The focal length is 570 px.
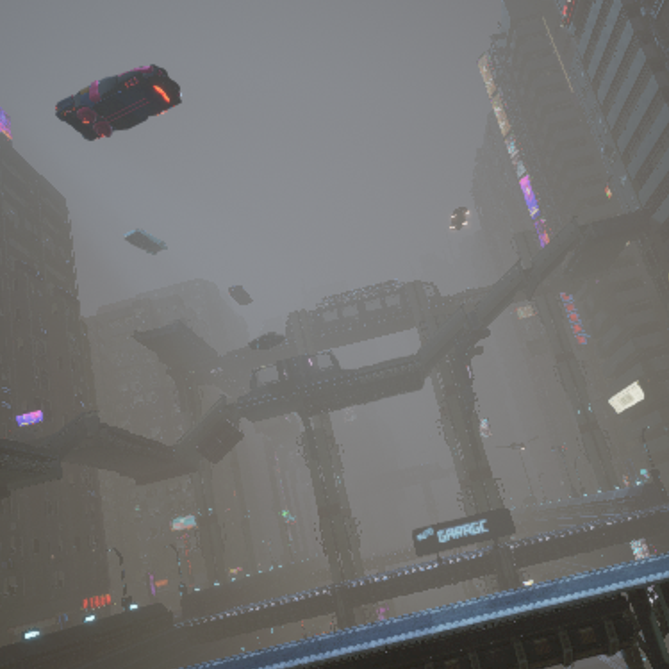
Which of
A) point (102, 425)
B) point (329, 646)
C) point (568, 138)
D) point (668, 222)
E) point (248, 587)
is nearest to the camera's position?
point (329, 646)

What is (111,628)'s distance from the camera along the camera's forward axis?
118 ft

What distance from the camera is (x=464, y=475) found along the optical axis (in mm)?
65400

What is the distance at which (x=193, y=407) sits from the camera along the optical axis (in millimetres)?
72289

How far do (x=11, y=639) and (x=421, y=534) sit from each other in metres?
31.7

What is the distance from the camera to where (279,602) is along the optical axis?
145 feet

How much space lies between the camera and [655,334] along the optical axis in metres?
67.0

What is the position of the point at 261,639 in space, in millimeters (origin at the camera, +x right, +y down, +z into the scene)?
(-8295, 35273, 63141)

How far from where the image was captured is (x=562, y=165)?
7712 cm

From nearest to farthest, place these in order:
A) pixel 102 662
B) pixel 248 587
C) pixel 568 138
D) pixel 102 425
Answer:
pixel 102 662, pixel 102 425, pixel 248 587, pixel 568 138

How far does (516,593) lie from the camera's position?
18.5 m

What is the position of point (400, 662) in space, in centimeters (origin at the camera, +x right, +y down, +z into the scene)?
(196, 966, 1582)

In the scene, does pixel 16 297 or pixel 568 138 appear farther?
pixel 568 138

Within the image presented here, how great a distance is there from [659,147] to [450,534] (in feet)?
127

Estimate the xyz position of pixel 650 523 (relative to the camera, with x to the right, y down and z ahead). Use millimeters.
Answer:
(25345, 15248, 43171)

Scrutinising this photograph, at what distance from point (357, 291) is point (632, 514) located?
45529 mm

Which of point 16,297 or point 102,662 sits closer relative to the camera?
point 102,662

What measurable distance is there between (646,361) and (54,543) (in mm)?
65109

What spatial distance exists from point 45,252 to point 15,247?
3.78 m

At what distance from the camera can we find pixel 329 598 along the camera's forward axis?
44.2 m

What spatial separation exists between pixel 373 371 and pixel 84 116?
119ft

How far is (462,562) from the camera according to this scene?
43361mm

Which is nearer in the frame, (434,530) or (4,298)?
(434,530)
